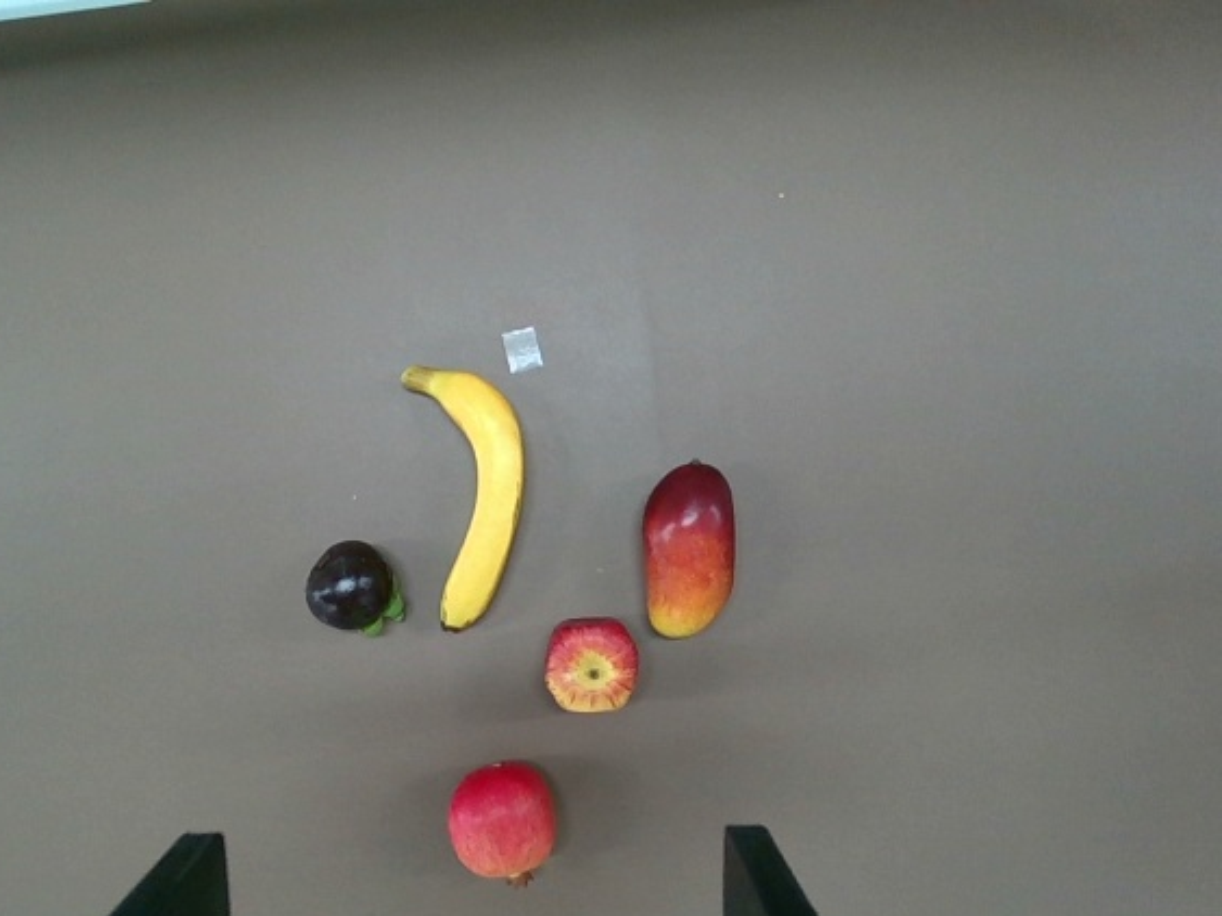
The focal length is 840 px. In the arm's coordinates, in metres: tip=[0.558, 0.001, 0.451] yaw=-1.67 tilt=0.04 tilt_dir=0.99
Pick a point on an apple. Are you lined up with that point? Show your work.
Apple: pixel (593, 652)
Where the gripper would land: (543, 571)
Gap right in the picture ~ 0.034 m
Gap up in the picture ~ -0.048 m
Picture right, in the arm's axes = (cos(yaw), sin(yaw)) = (cos(-1.67), sin(-1.67)) = (-0.099, -0.995)
Picture up, in the arm's axes = (-sin(yaw), cos(yaw)) = (0.995, -0.099)
Move = gap right * picture right + gap up * picture up = 0.034 * (-0.099, -0.995) + (-0.048) * (0.995, -0.099) = (-0.051, -0.029) m
Target = tip + move = (0.558, 0.001) + (-0.051, -0.029) = (0.507, -0.028) m
Distance to move = sqrt((-0.051)**2 + (-0.029)**2) = 0.059 m
Lined up (within 0.02 m)? 0.059 >= 0.02, so no
